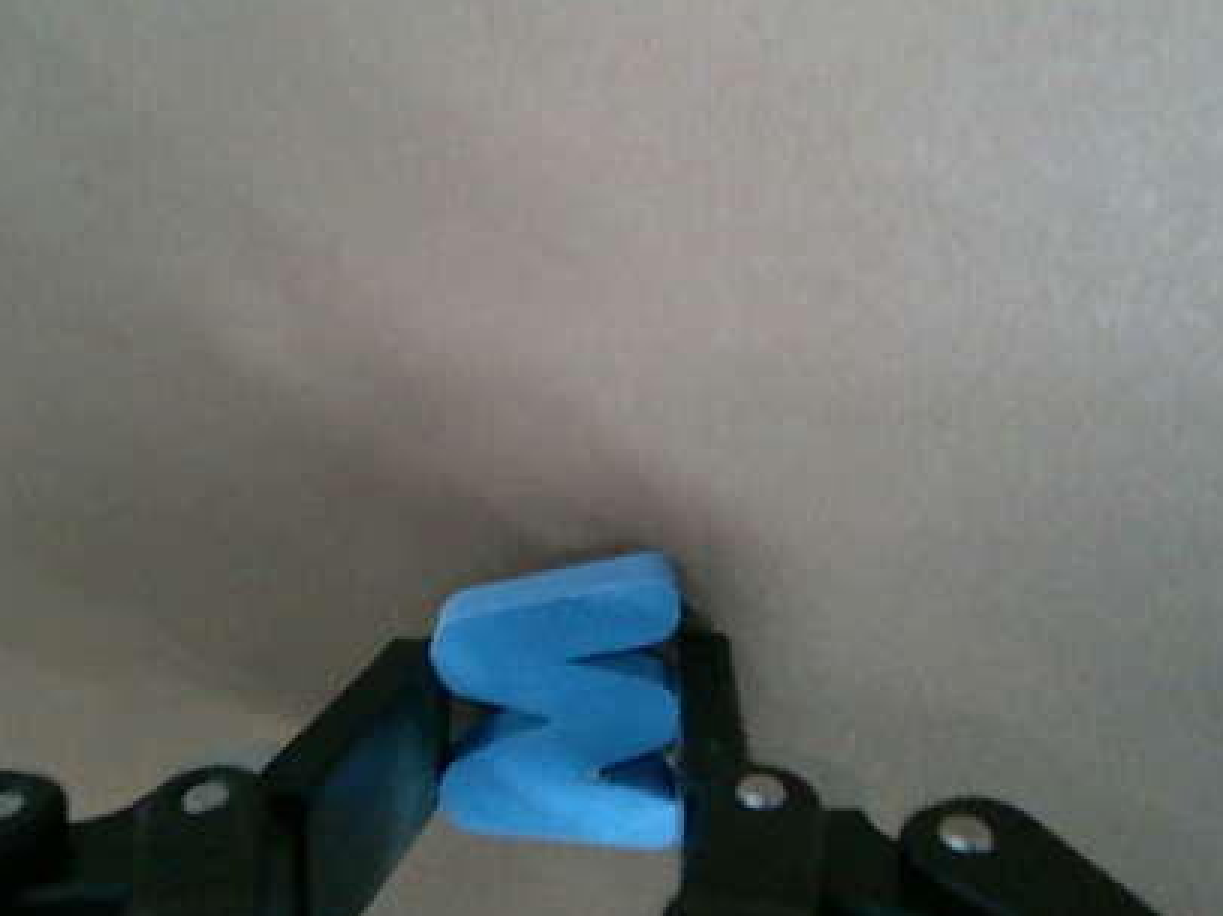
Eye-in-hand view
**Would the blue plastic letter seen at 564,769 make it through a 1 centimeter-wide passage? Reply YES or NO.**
NO

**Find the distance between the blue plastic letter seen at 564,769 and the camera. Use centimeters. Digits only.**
14

